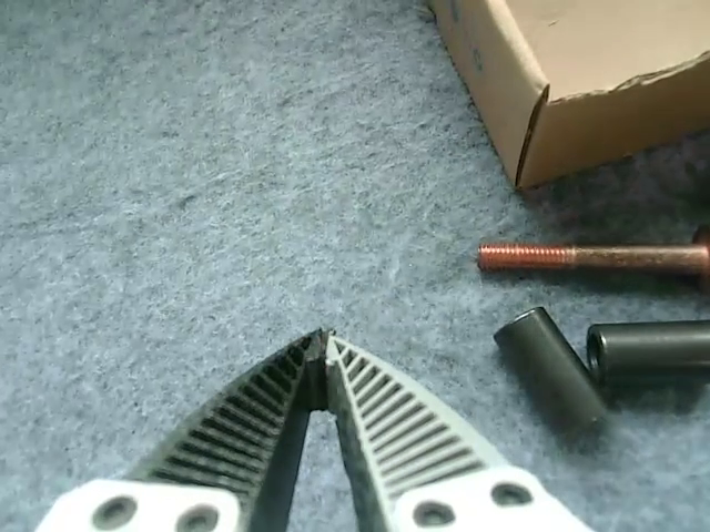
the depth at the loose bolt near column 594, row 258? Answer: 6.1 in from the camera.
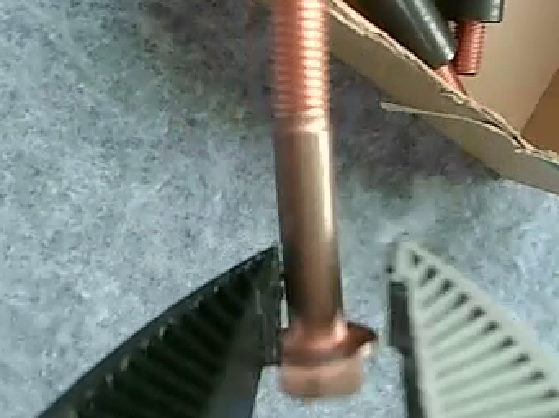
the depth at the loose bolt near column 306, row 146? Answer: 4.5 in from the camera.
